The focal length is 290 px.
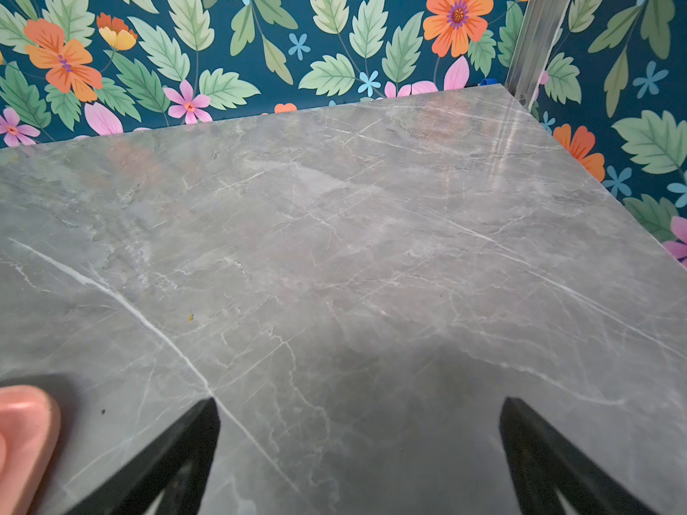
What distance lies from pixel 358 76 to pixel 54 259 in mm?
391

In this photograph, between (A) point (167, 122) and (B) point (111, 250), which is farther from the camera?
(A) point (167, 122)

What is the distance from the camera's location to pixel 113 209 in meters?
0.295

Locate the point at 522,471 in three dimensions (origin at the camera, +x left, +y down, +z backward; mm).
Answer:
(-52, 57, -83)

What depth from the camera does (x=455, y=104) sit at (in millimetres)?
361

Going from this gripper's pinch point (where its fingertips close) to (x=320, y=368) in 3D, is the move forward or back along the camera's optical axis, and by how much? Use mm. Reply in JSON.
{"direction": "forward", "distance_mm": 84}

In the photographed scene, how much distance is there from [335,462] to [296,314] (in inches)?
3.39

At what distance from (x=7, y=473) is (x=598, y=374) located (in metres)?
0.327

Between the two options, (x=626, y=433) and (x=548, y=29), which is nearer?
(x=626, y=433)

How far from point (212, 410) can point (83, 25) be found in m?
0.466

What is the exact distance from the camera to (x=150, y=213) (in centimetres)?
28.6

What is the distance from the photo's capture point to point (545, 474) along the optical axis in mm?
74

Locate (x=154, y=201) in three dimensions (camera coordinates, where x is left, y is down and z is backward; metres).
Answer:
(0.192, -0.053, -0.297)

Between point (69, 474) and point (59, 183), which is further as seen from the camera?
point (59, 183)

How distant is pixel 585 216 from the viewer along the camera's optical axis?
232 millimetres

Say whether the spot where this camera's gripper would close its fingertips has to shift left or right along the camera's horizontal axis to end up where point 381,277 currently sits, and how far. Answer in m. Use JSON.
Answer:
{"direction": "right", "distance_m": 0.026}

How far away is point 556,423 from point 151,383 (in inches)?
9.19

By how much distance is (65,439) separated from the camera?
170 mm

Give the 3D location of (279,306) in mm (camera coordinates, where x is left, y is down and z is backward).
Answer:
(45, 32, -209)

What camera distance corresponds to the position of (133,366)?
0.193 metres

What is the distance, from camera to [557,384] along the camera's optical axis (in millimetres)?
161

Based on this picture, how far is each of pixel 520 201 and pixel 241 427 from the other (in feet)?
0.868

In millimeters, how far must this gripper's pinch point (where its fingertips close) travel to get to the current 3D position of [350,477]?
74

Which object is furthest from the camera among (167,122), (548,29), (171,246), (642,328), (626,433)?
(167,122)

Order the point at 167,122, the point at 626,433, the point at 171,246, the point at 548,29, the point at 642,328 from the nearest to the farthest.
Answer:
the point at 626,433 → the point at 642,328 → the point at 171,246 → the point at 548,29 → the point at 167,122

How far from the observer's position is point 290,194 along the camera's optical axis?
0.284 m

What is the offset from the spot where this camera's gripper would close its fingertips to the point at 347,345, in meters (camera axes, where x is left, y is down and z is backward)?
(0.000, 0.004, -0.091)
